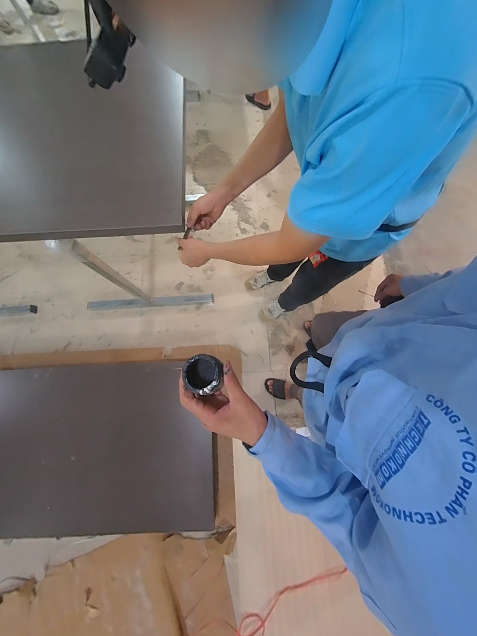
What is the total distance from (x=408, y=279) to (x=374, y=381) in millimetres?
450

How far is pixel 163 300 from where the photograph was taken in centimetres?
145.1

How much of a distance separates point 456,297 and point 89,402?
5.309 feet

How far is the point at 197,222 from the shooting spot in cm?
69.9

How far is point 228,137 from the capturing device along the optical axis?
1.76 metres

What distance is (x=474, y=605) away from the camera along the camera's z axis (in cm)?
14.6

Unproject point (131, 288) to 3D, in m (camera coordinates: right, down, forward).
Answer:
(-0.563, -0.155, 1.193)

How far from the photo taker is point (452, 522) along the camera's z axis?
6.68 inches

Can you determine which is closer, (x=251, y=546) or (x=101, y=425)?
(x=251, y=546)

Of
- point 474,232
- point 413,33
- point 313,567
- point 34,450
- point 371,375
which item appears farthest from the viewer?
point 474,232

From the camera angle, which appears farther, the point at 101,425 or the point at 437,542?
the point at 101,425

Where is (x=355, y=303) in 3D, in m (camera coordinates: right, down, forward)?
(0.735, -0.093, 1.426)

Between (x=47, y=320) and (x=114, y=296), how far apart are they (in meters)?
0.49

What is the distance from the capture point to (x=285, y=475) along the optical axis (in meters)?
0.33

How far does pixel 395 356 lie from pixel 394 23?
0.32 m

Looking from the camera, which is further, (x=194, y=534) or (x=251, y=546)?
(x=194, y=534)

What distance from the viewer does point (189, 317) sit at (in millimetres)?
1458

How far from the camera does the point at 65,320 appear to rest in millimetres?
1477

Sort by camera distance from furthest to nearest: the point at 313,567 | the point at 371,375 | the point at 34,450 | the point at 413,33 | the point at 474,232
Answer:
the point at 474,232, the point at 34,450, the point at 313,567, the point at 371,375, the point at 413,33

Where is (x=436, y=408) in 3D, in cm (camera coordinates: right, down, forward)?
(18.3, 8.4, 21.0)

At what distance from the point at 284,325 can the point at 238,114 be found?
167.8cm

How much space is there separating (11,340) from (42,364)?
25.5cm

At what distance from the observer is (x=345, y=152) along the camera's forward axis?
23.0 centimetres
